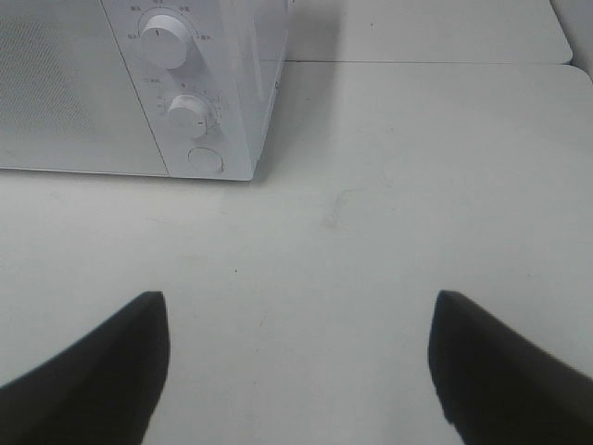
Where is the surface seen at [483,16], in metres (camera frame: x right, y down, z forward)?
(0.284, -0.287, 0.710)

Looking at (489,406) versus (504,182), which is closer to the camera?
(489,406)

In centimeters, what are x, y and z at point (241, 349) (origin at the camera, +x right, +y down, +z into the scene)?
(-4.6, 12.0, 38.8)

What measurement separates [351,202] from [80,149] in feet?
0.95

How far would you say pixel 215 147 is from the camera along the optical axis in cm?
45.9

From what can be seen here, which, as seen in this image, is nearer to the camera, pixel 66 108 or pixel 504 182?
pixel 66 108

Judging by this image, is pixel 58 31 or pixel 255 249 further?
pixel 255 249

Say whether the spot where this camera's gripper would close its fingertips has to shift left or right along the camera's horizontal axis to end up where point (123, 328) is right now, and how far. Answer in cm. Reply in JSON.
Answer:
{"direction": "left", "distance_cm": 3.5}

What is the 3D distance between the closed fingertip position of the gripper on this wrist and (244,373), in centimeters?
27.8

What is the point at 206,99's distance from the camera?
1.355 ft

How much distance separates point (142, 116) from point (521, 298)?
0.38 m

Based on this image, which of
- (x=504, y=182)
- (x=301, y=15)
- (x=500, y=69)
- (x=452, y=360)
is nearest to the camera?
(x=452, y=360)

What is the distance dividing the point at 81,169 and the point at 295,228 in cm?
24.7

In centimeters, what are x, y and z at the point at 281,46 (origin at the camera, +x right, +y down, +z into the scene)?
(-2.0, -20.4, 60.0)

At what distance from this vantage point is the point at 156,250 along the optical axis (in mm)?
459

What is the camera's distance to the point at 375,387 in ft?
1.18

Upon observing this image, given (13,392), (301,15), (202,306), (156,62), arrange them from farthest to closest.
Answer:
(301,15)
(202,306)
(156,62)
(13,392)

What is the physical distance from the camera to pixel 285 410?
35.4 cm

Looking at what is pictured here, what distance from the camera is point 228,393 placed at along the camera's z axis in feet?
1.20

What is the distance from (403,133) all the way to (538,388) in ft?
1.63

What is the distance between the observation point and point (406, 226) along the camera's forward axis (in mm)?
462

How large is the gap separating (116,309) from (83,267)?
63 millimetres

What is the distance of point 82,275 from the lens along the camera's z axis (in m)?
0.45

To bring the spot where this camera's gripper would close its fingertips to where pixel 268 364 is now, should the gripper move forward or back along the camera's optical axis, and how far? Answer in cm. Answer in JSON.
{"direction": "forward", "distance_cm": 25.7}

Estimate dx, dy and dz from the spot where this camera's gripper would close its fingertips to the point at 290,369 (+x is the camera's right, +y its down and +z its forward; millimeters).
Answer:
(-5, 101, 254)

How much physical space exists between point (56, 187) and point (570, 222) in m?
0.54

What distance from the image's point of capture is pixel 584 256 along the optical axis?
0.43 meters
